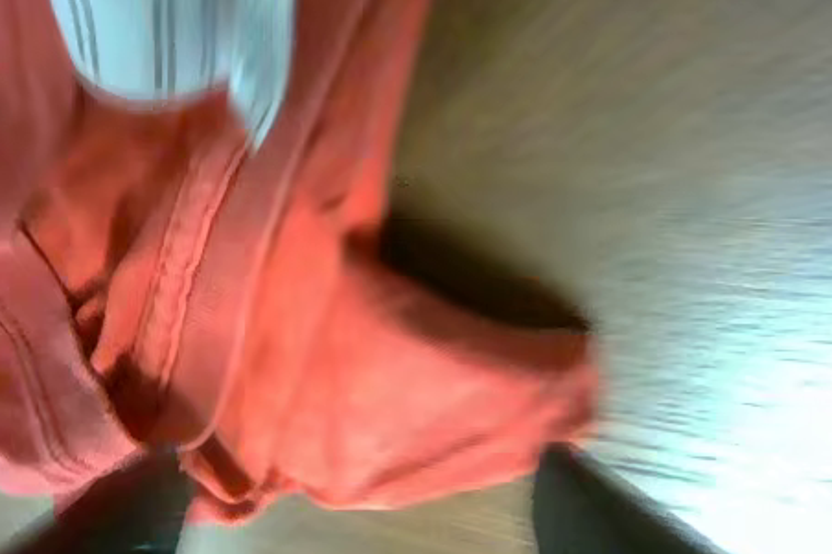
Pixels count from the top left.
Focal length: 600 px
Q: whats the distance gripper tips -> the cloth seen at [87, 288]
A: Close to 0.084 metres.
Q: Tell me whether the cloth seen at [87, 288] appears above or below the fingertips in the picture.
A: In the picture, the cloth seen at [87, 288] is above the fingertips.
